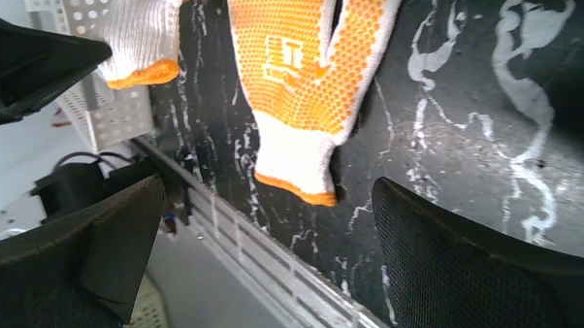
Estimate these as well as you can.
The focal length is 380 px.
Q: If the gripper were to line up with the yellow-dotted glove at column 305, row 76, would it shift left or right? Reply in plain English.
A: Horizontally, the yellow-dotted glove at column 305, row 76 is offset from the gripper to the right.
Q: How much distance separates the camera from the yellow-dotted glove at column 305, row 76? Round it. Reply in plain English.
A: In camera coordinates, the yellow-dotted glove at column 305, row 76 has a depth of 23 cm.
